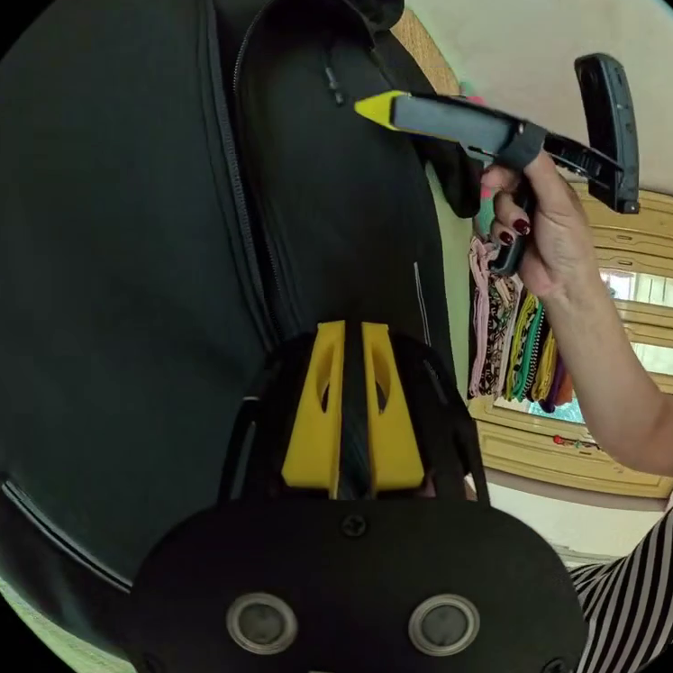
Need the camera-distance difference: the spot at pixel [414, 465] minus the spot at pixel [321, 553]. I need it in centimetres. Answer in JSON.
Answer: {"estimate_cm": 2.2}
Compute the depth of the spot at pixel [306, 518] in camera coordinates. I need it in centimetres. Answer in JSON.
Answer: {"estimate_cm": 4.9}
The spot at pixel [349, 552] from the spot at pixel [306, 518], distance, in centimetres? Answer in JSON.
Answer: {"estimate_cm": 1.2}
depth from camera for the spot at pixel [366, 515]
I need it in centimetres. Answer in JSON.
Answer: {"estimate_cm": 4.9}
Need depth of the spot at pixel [415, 503] from the camera. I need it in centimetres. Answer in JSON.
Answer: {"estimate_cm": 5.0}
